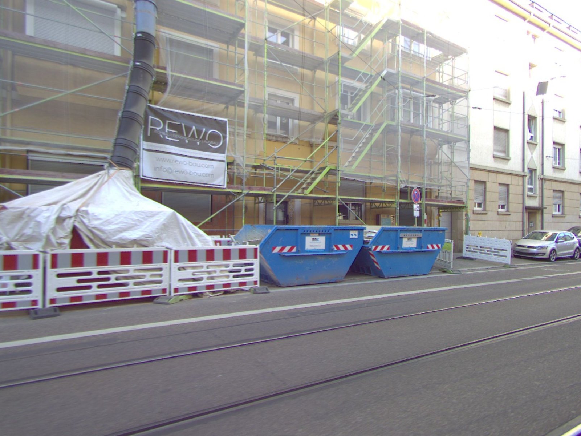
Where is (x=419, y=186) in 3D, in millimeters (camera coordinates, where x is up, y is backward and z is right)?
(1298, -15251, 5476)

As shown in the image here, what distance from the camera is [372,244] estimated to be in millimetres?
10733

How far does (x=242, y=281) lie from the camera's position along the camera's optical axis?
324 inches

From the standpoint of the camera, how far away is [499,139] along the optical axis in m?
22.2

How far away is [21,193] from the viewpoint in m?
9.58

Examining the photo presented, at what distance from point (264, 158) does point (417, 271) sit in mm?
6668

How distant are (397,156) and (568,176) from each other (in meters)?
17.8

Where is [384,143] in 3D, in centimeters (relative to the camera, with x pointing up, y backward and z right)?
(328, -1652, 429)

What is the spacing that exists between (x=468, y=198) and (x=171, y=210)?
16.3m

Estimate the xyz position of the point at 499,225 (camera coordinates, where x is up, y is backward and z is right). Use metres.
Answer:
(-0.43, -21.87, 12.70)

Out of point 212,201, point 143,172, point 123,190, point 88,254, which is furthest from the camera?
point 212,201

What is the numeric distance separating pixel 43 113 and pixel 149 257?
5998mm

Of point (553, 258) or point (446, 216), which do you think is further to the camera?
point (446, 216)

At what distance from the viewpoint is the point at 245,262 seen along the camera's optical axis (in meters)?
10.5

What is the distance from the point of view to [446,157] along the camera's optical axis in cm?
1613

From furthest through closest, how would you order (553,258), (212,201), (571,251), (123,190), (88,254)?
(571,251)
(553,258)
(212,201)
(123,190)
(88,254)

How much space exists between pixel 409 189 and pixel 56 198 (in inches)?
479

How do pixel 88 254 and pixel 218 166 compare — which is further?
pixel 218 166

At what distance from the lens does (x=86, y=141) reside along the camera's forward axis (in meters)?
10.4

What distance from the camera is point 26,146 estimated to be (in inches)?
379

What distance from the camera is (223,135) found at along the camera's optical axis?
10623 mm

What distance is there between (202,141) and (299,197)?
5157mm

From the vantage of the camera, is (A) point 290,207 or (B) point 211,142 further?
(A) point 290,207
